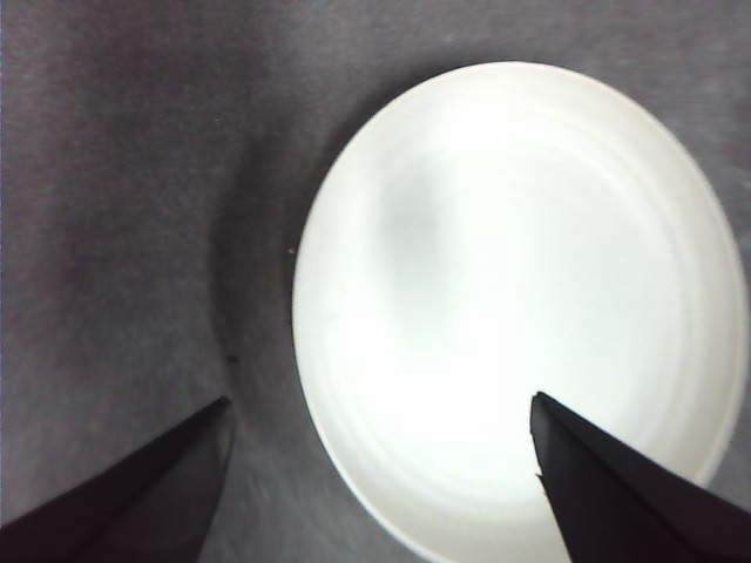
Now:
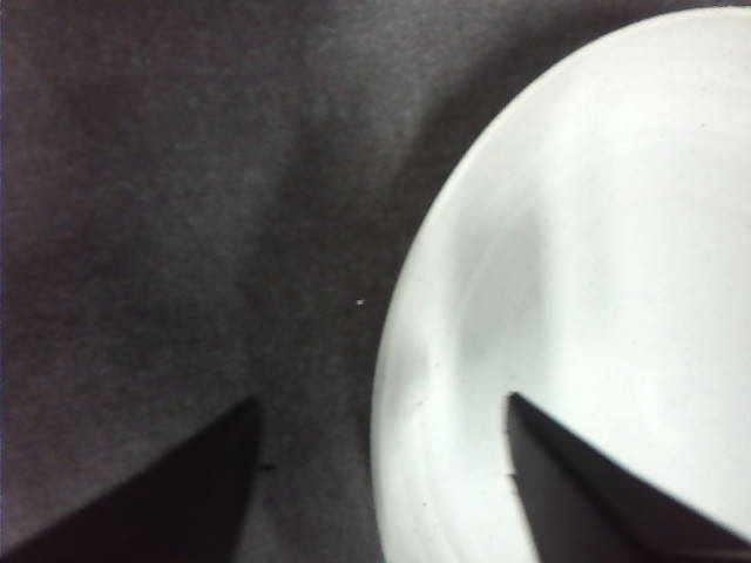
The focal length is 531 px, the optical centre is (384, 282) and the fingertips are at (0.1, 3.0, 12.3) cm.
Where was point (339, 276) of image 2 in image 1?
[277, 234]
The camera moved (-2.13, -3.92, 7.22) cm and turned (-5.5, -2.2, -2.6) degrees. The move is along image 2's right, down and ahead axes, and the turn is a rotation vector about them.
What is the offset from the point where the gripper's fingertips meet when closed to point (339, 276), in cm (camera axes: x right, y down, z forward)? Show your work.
In image 1: (277, 234)
Lens distortion: small
Without the rotation = (277, 234) rotated by (5.5, 2.2, 2.6) degrees = (300, 178)
Disparity in y = 178 - 276 = -98 px
Pixels from centre = 178 - 282 = -104 px
Depth = (focal length × move down - pixels from centre × move ahead) / disparity = (531 × (-3.92) - (-104) × 7.22) / (-98) = (-2081.52 - (-750.88)) / (-98) = -1330.64 / (-98) = 13.6 cm
Right of the camera = (x - centre x) × depth / focal length = (339 - 384) × 13.6 / 531 = -1.2 cm
Down from the camera = (y - centre y) × depth / focal length = (276 - 282) × 13.6 / 531 = -0.2 cm
From the fingertips = (right, down, depth) - fingertips = (-1.2, -0.2, 13.6) - (0.1, 3.0, 12.3) = (-1.3, -3.2, 1.3) cm
Would closing now pinch that exact spot? no
